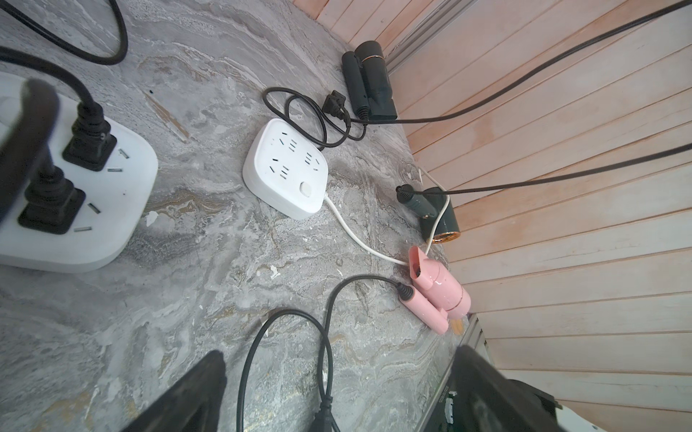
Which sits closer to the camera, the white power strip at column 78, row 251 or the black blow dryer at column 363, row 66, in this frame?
The white power strip, I think.
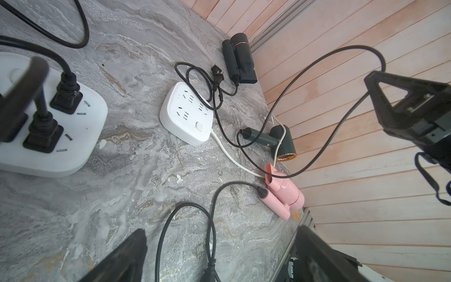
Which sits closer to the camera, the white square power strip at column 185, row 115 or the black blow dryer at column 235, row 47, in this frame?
The white square power strip, I think.
